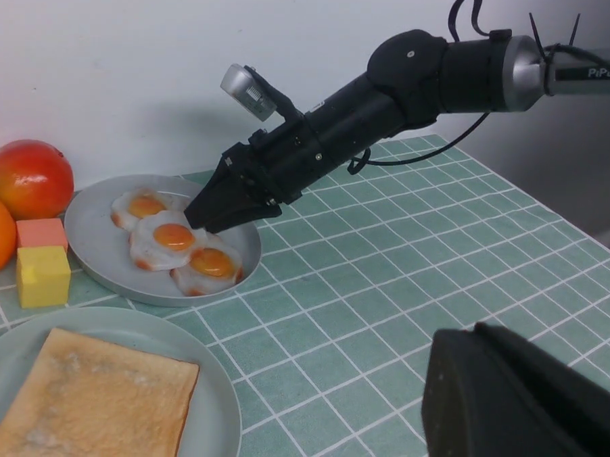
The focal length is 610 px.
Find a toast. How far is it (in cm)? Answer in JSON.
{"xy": [103, 398], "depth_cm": 41.2}
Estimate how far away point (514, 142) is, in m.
1.185
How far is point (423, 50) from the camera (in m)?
0.492
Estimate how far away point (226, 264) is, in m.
0.576
